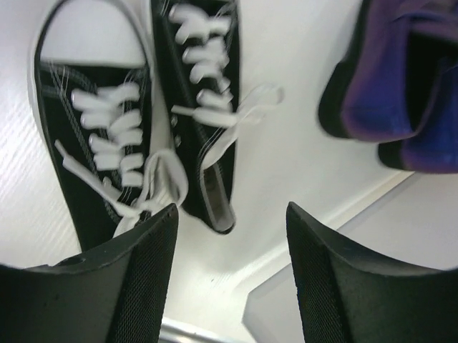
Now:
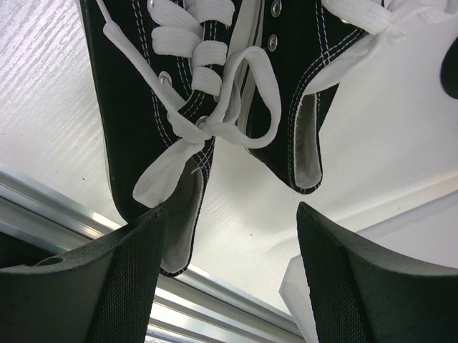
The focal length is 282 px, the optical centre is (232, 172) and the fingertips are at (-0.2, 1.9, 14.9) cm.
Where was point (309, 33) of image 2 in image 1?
[193, 134]
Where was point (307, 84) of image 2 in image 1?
[201, 163]
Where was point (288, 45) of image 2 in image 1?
[185, 141]
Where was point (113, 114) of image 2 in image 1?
[78, 210]
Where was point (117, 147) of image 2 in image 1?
[84, 231]
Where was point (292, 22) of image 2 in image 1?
[183, 128]
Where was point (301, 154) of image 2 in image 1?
[221, 210]
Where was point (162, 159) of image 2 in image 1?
[116, 232]
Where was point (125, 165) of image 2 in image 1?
[91, 241]
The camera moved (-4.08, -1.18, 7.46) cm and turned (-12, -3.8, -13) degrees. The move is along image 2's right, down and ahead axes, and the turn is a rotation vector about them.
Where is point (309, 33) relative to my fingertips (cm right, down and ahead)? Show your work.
In image 1: (193, 134)
Lens distortion: small
Corrected for the turn = (193, 134) rotated by (12, 3.8, 13) degrees = (227, 66)
Shift in x = 227 - 309 = -82 px
Pixels from centre = 227 - 232 = -5 px
Depth = (focal length * move right - pixels from centre * move ahead) / shift = (282 * (-4.08) - (-5) * 7.46) / (-82) = (-1150.56 - (-37.3)) / (-82) = -1113.26 / (-82) = 13.6 cm
Right of the camera = (x - centre x) * depth / focal length = (309 - 232) * 13.6 / 282 = 3.7 cm
Down from the camera = (y - centre y) * depth / focal length = (33 - 172) * 13.6 / 282 = -6.7 cm
From the fingertips = (right, down, depth) - fingertips = (3.7, -6.7, 13.6) - (-0.2, 1.9, 14.9) = (3.9, -8.6, -1.3) cm
Would the fingertips close on that exact spot? no
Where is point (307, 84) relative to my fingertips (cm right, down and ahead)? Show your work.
In image 1: (201, 163)
Lens distortion: small
Corrected for the turn = (201, 163) rotated by (12, 3.8, 13) degrees = (229, 98)
Shift in x = 229 - 307 = -78 px
Pixels from centre = 229 - 232 = -3 px
Depth = (focal length * move right - pixels from centre * move ahead) / shift = (282 * (-4.08) - (-3) * 7.46) / (-78) = (-1150.56 - (-22.38)) / (-78) = -1128.18 / (-78) = 14.5 cm
Right of the camera = (x - centre x) * depth / focal length = (307 - 232) * 14.5 / 282 = 3.9 cm
Down from the camera = (y - centre y) * depth / focal length = (84 - 172) * 14.5 / 282 = -4.5 cm
From the fingertips = (right, down, depth) - fingertips = (3.9, -4.5, 14.5) - (-0.2, 1.9, 14.9) = (4.1, -6.4, -0.4) cm
Would the fingertips close on that exact spot? no
